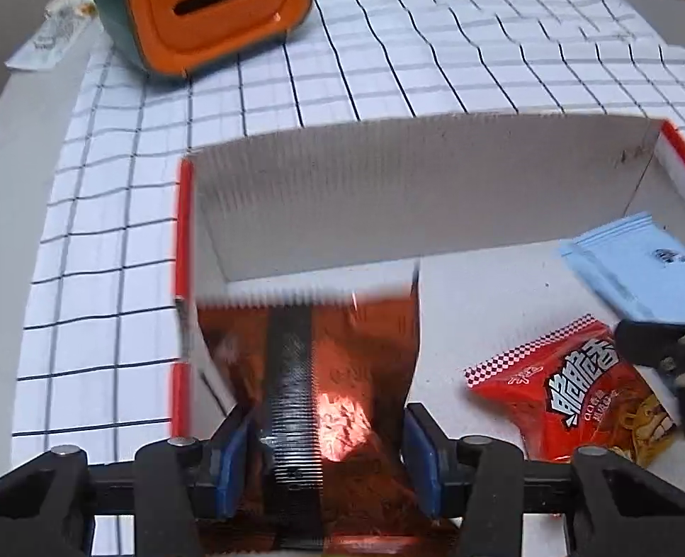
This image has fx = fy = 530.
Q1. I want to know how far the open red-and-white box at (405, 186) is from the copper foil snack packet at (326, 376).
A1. around 7 inches

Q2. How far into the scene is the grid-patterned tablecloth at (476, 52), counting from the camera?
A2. around 20 inches

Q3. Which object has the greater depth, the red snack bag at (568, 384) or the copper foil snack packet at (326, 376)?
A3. the red snack bag

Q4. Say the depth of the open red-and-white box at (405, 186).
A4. around 12 inches

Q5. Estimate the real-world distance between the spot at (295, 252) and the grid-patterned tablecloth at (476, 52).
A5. around 13 inches

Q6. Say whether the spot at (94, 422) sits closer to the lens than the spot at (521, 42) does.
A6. yes

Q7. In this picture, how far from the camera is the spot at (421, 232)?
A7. around 13 inches

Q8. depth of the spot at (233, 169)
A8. around 10 inches

